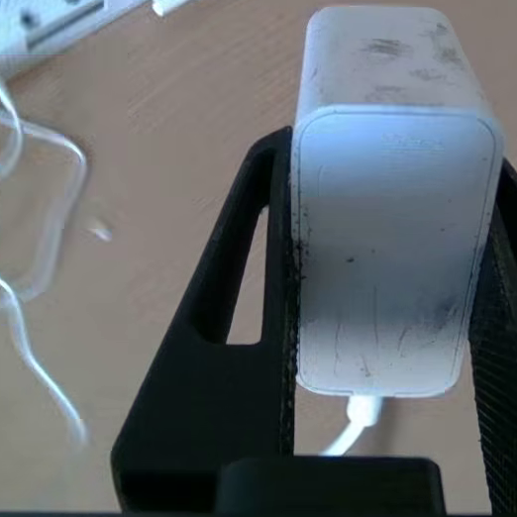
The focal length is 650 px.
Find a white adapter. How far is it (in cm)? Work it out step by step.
Location: (399, 132)
Edge pixels: (292, 198), (493, 204)
Span in the image = √((493 - 292)² + (204 - 198)²) = 201 px
True span ≈ 3.1 cm
Distance = focal length · true span / span in the image = 650 · 3.1 / 201 = 10.0 cm
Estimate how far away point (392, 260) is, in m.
0.11
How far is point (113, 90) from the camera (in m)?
0.43
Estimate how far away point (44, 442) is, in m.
0.35
